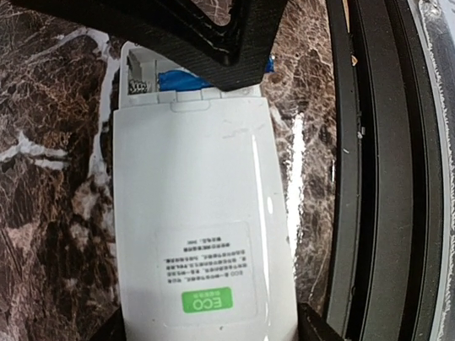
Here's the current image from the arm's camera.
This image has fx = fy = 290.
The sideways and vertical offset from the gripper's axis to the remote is 0.6 cm left and 3.8 cm up.
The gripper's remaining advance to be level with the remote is 1.1 cm.
